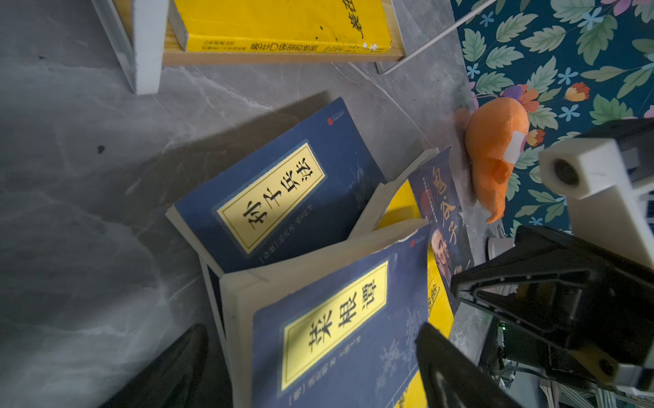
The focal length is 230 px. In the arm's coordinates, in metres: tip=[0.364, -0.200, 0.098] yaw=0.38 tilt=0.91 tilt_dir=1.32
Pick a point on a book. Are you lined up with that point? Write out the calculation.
Book: pixel (255, 26)
Where the gripper would land if lowered straight down: (300, 333)
Error right in the picture ≈ -0.022 m
Error up in the picture ≈ 0.158 m
Picture right, in the arm's axes = (cos(yaw), sin(yaw)) = (cos(0.38), sin(0.38)) = (0.929, 0.371)
Picture up, in the arm's axes = (-sin(yaw), cos(yaw)) = (-0.371, 0.929)
Move = error right * picture right + error up * picture up = -0.022 * (0.929, 0.371) + 0.158 * (-0.371, 0.929) = (-0.079, 0.139) m
Goal = tip + move = (0.364, -0.200) + (-0.079, 0.139) = (0.285, -0.061) m
Distance to move = sqrt((-0.079)^2 + 0.139^2) = 0.160 m
Lined up (within 0.02 m)? 0.160 >= 0.02, so no
